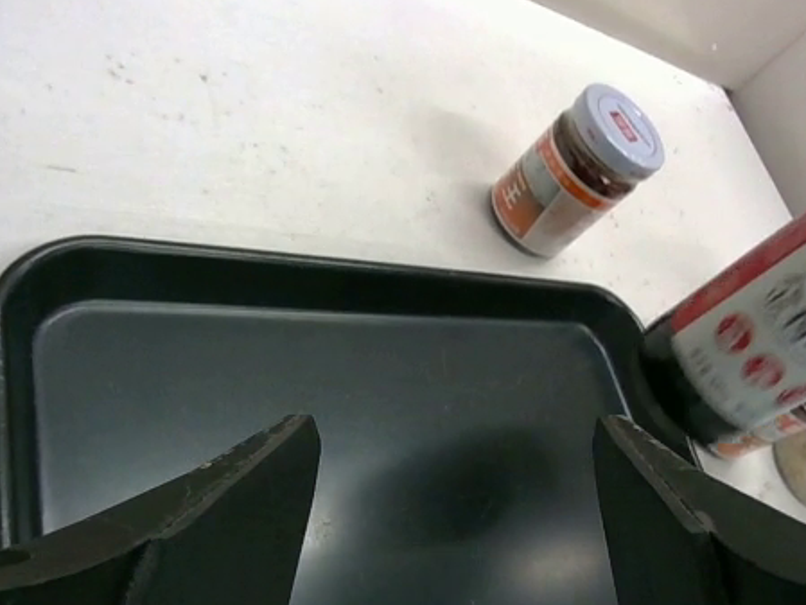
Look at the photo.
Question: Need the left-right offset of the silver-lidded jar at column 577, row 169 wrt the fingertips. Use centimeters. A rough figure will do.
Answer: right by 6 centimeters

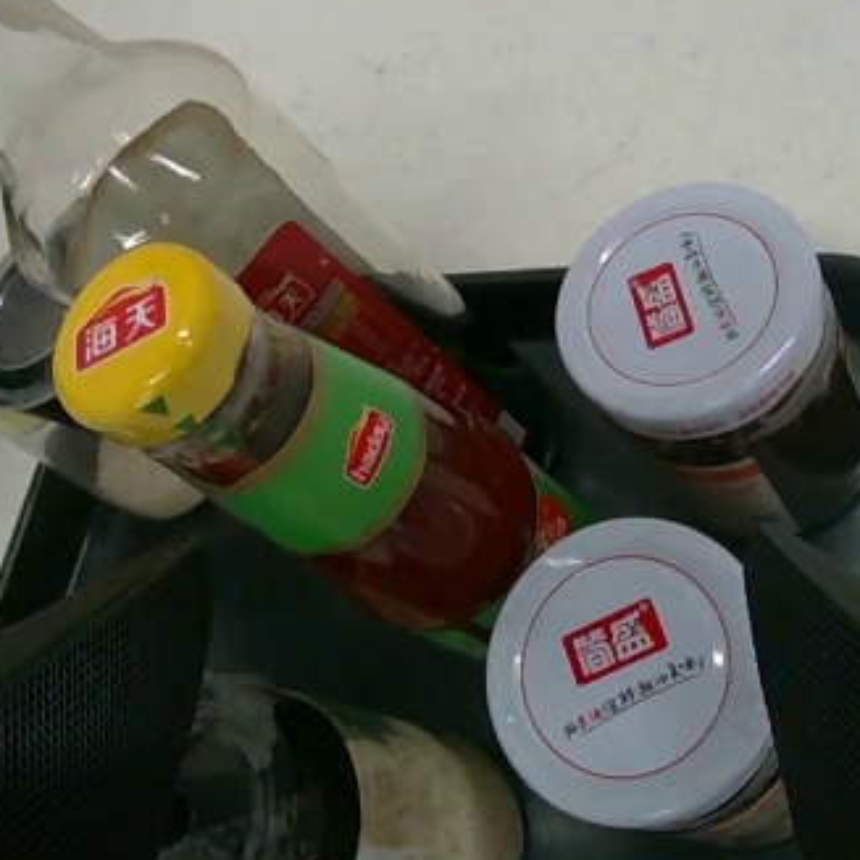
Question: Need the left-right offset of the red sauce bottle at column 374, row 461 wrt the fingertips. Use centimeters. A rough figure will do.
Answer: left by 2 centimeters

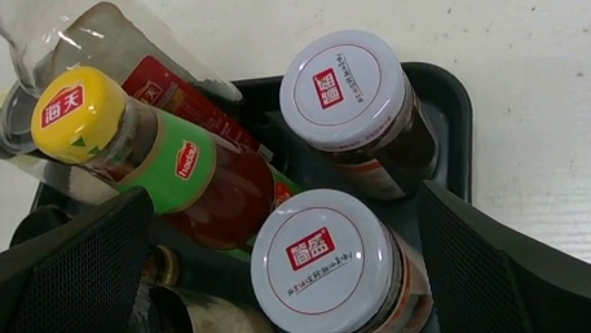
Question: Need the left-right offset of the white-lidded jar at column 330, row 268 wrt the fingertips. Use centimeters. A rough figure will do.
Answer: right by 2 centimeters

